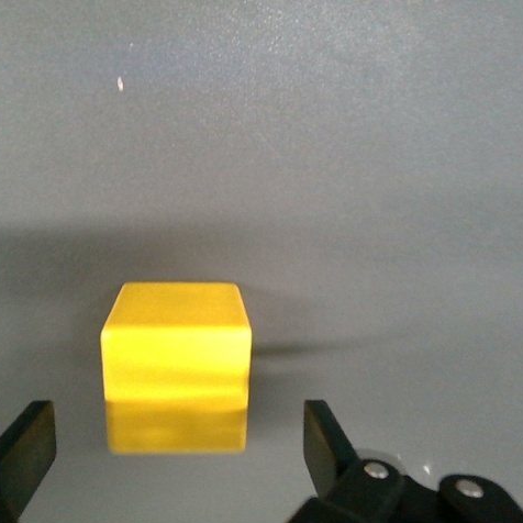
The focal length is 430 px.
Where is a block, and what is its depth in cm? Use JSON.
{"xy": [175, 337], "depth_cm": 13.7}
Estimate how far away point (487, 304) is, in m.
0.196
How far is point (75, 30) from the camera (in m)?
0.162
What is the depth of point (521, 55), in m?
0.169
